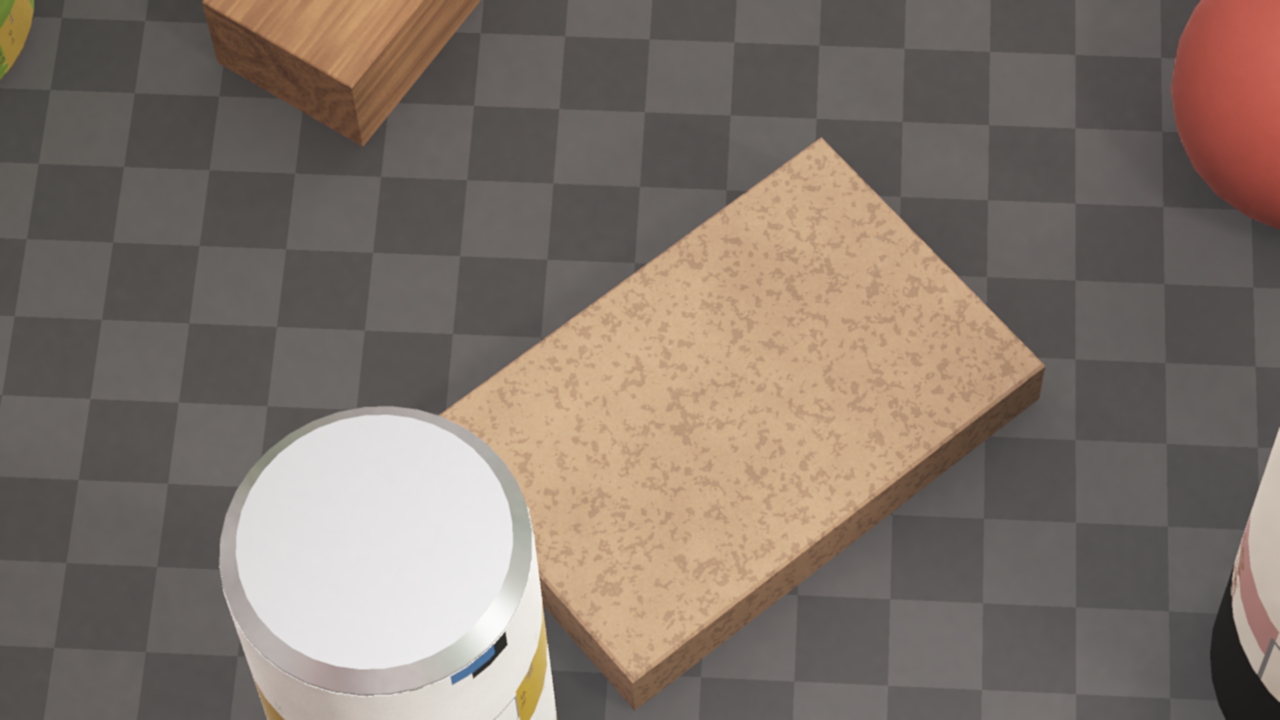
**Question:** i need the depth for the can at pixel (387,575)
[inches] Answer in JSON.
**Answer:** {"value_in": 27.6}

**Question:** Compare the depth of the surface at (714,276) and the surface at (296,473); which is closer to the camera? Answer in JSON.
**Answer:** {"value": "surface at (296,473)"}

**Question:** The box at pixel (742,416) is how far from the camera? [inches] Answer in JSON.
**Answer:** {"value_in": 32.6}

**Question:** How far do you reckon the box at pixel (742,416) is from the can at pixel (387,575)? [inches] Answer in JSON.
**Answer:** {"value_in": 6.0}

